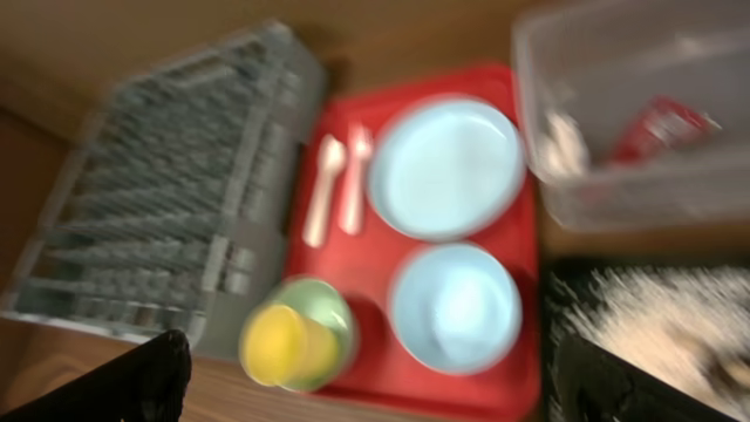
Hey, can you tell me if the blue bowl near (454, 294) is wider than 60 mm?
yep
Which way, right or left, should the red wrapper near (668, 128) be shifted to be centred horizontally in the image?
left
how far and which way, in camera directions (left/right, up/down, forward/back), is the pale blue plate near (447, 175) from the red wrapper near (668, 128)? (in mm) Positive means right and up and forward.
-199, -38, 92
Is the red wrapper near (668, 128) positioned on the right or on the left of the blue bowl near (454, 294), as seen in the image?
right
Which vertical direction in the image is the blue bowl near (454, 294) from the pale blue plate near (447, 175)? Answer up or down.
down
From what you can see, is the pale blue plate near (447, 175) narrow enough to fit between fingers opened to 400 mm?
yep
